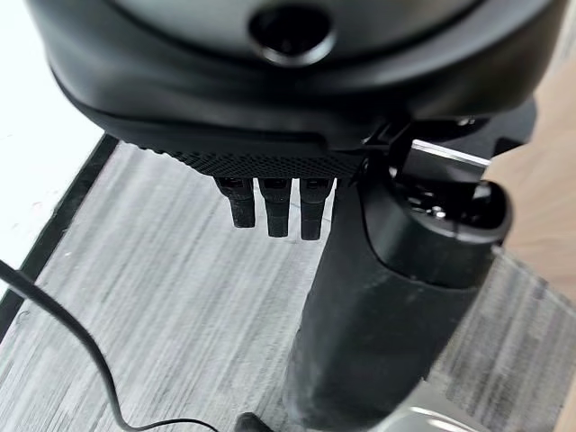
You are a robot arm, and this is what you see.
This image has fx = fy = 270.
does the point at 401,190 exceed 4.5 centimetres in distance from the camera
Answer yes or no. Yes.
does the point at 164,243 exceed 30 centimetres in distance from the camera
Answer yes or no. Yes.
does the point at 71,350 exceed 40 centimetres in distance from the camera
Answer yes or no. Yes.
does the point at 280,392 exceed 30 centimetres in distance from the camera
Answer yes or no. Yes.
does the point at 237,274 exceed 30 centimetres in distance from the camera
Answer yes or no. Yes.
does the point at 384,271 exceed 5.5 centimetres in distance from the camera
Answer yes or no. Yes.
